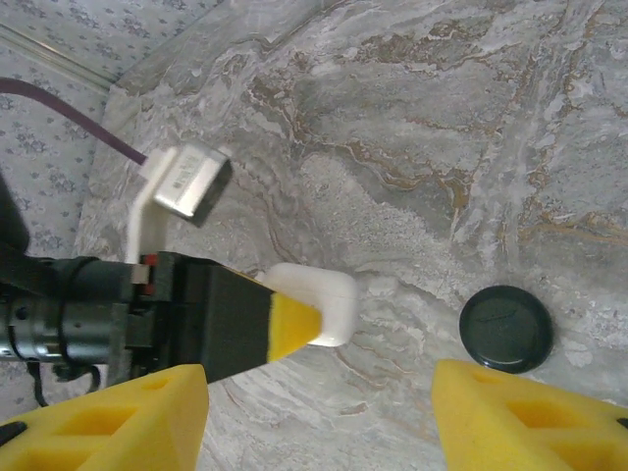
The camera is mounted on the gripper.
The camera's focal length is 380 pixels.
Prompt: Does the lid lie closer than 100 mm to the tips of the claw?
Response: No

